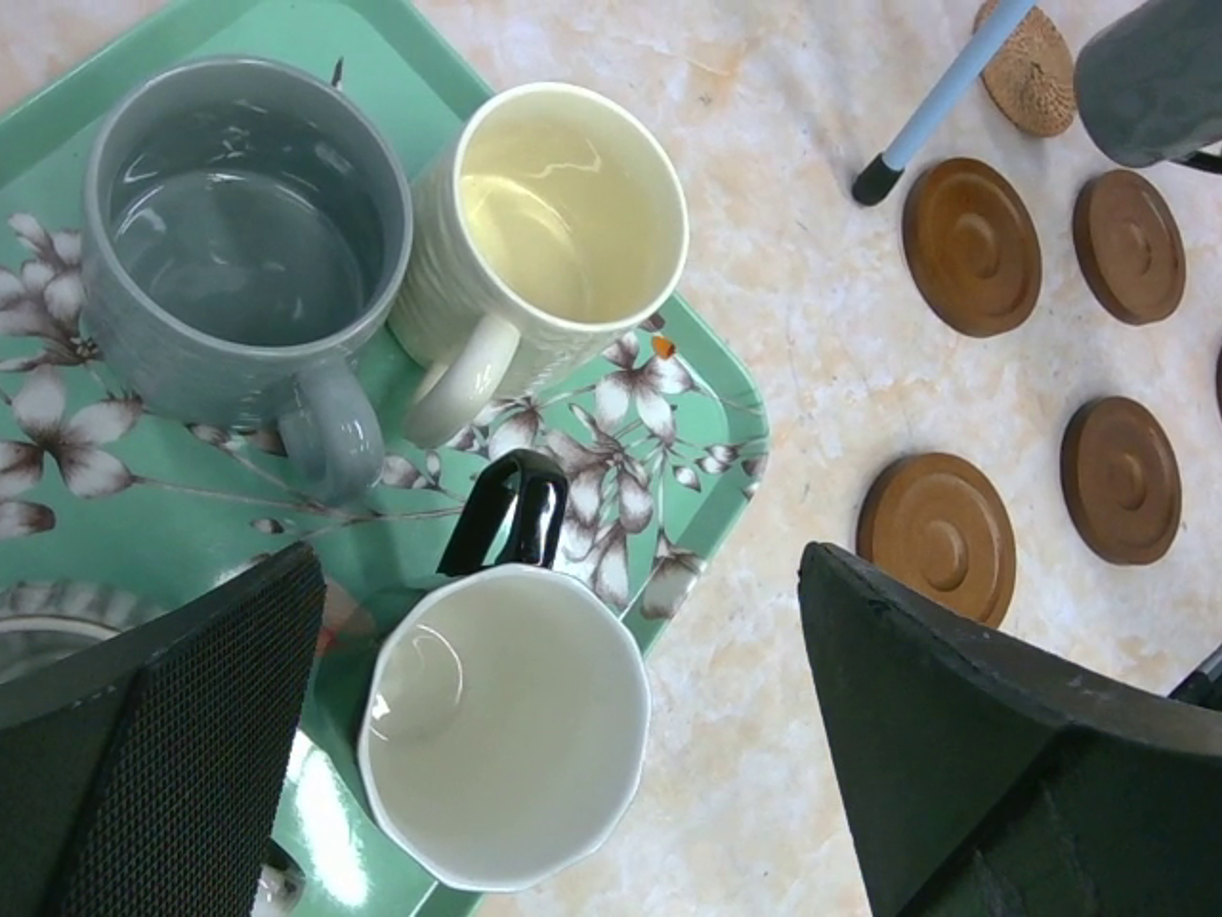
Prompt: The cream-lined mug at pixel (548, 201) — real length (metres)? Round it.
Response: 0.12 m

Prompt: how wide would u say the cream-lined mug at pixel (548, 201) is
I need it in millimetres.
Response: 86 mm

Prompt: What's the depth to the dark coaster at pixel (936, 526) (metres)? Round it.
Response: 0.45 m

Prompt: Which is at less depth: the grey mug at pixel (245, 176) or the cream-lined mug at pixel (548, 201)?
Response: The grey mug

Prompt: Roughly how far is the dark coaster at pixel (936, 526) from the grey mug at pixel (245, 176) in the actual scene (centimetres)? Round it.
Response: 38 cm

